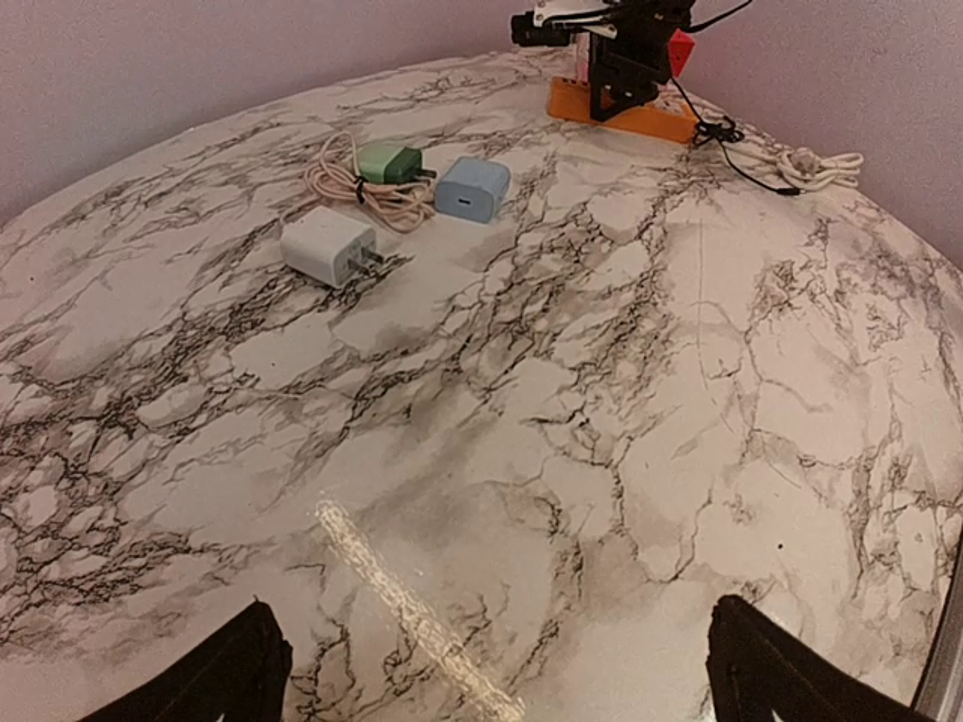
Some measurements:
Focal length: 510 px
Q1. Seen from the camera, does reaching the blue charger seen at [473, 188] from its right put the hand between the white charger seen at [325, 244] and the blue charger seen at [473, 188]?
A1. no

Q2. Suppose the picture were reflected as in a mirror. Where would the white charger seen at [325, 244] sit relative to the gripper, left or right?
A2. right

